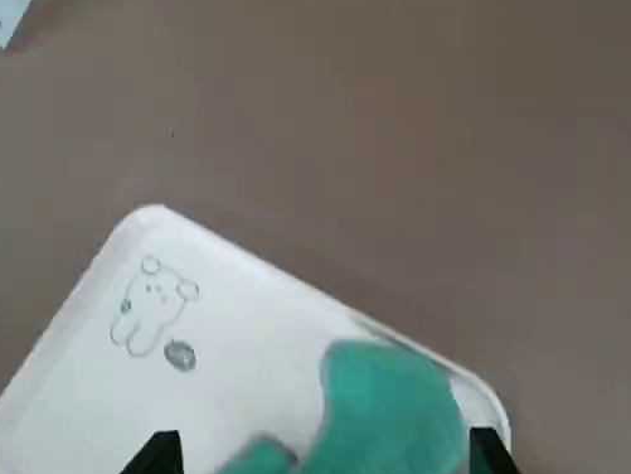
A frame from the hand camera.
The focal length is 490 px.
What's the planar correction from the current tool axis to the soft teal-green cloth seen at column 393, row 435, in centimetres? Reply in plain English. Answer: 2.6 cm right and 3.6 cm down to line up with the soft teal-green cloth seen at column 393, row 435.
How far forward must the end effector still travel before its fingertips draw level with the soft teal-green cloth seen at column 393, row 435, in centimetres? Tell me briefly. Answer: The soft teal-green cloth seen at column 393, row 435: 6.9 cm.
